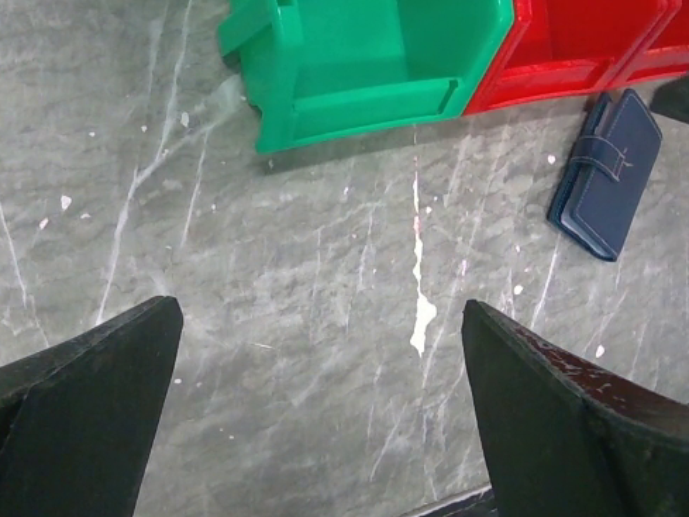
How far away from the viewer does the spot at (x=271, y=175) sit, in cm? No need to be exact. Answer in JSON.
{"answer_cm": 29}
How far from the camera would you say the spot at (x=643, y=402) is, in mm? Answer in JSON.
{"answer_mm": 80}
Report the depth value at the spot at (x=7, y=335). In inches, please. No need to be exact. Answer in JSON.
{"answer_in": 10}
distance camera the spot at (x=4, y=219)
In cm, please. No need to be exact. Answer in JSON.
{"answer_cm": 24}
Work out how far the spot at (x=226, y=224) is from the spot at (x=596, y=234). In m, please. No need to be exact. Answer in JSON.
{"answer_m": 0.26}
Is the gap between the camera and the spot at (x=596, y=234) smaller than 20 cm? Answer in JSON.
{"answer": false}
